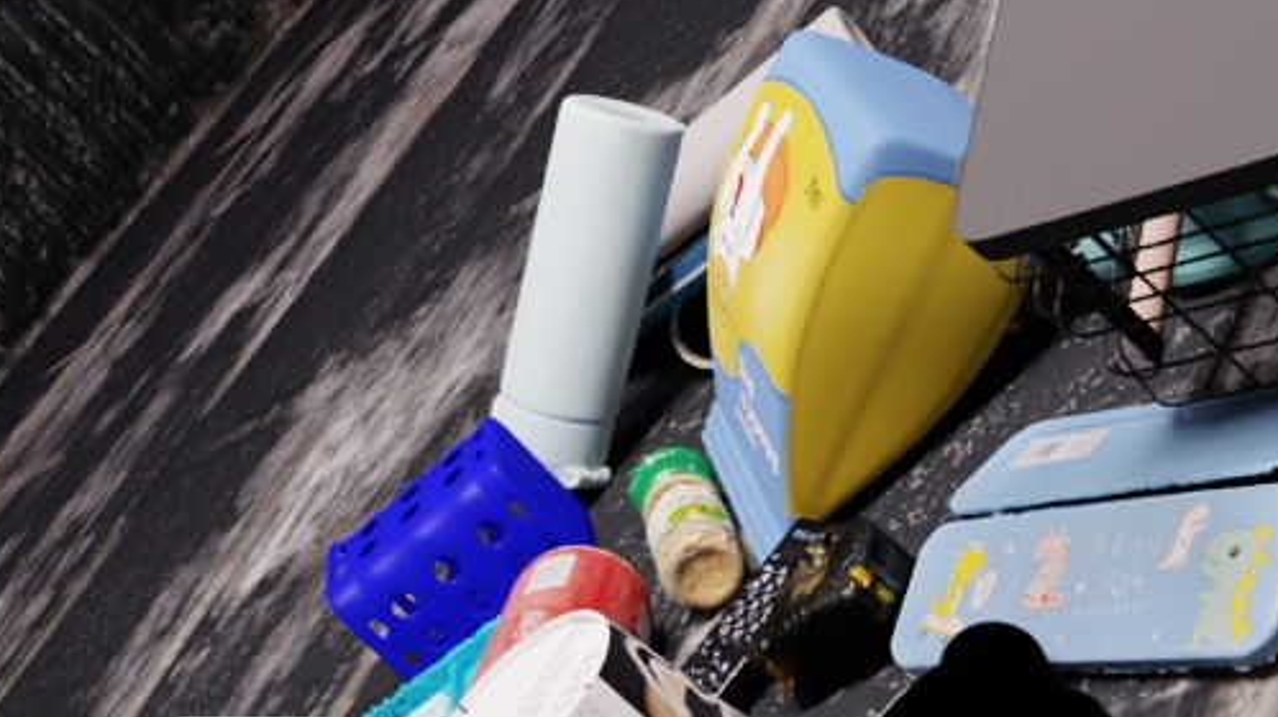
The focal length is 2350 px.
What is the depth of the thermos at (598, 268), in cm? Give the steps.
Edges: (628, 101), (546, 468)
Actual size across the view ≈ 19.9 cm
Apparent size = √((628 - 546)² + (468 - 101)²) = 376 px
Distance = focal length × actual size / apparent size = 2350 × 19.9 / 376 = 124.4 cm
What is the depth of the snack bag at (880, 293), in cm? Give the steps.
Edges: (787, 37), (780, 542)
Actual size across the view ≈ 22.6 cm
Apparent size = √((787 - 780)² + (542 - 37)²) = 505 px
Distance = focal length × actual size / apparent size = 2350 × 22.6 / 505 = 105.2 cm
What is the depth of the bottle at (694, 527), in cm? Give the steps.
Edges: (660, 448), (716, 608)
Actual size across the view ≈ 7.9 cm
Apparent size = √((716 - 660)² + (608 - 448)²) = 170 px
Distance = focal length × actual size / apparent size = 2350 × 7.9 / 170 = 109.2 cm
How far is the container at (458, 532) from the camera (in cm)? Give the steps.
Edges: (353, 634), (549, 470)
Actual size across the view ≈ 13.2 cm
Apparent size = √((549 - 353)² + (634 - 470)²) = 256 px
Distance = focal length × actual size / apparent size = 2350 × 13.2 / 256 = 121.2 cm
